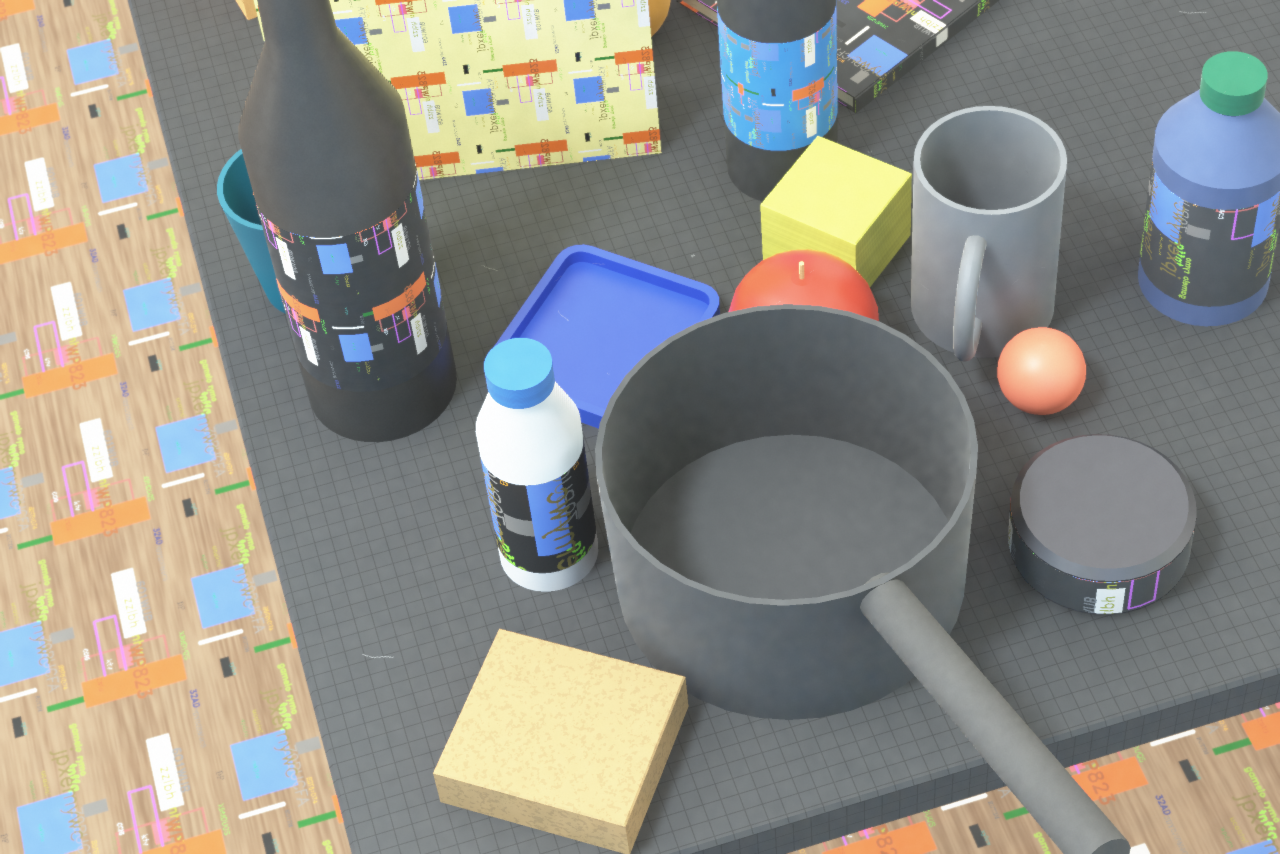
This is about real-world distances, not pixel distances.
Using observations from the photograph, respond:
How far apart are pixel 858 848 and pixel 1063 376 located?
1021mm

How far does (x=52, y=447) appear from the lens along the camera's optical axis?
8.205ft

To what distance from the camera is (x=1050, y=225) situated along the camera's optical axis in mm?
1213

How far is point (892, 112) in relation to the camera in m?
1.383

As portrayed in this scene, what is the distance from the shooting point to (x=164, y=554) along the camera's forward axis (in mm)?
2408

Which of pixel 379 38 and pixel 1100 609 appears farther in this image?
pixel 379 38

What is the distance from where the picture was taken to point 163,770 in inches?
88.88

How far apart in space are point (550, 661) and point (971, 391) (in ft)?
0.872

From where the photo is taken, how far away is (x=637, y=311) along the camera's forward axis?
4.271 ft

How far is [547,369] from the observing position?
1102 millimetres

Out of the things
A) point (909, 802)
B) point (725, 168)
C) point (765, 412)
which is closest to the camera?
point (909, 802)

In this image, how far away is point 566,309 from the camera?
1.306 metres

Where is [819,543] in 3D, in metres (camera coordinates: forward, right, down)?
(1.201, 0.085, 0.055)

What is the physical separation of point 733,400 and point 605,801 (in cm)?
22.2

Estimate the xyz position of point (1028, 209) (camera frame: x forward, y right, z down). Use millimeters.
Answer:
(1191, 183, -103)

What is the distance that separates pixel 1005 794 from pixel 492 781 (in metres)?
1.154

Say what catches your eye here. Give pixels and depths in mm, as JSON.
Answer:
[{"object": "ball", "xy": [1041, 371], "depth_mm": 1213}, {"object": "bottle", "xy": [1214, 198], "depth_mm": 1202}]

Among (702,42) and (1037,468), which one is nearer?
(1037,468)
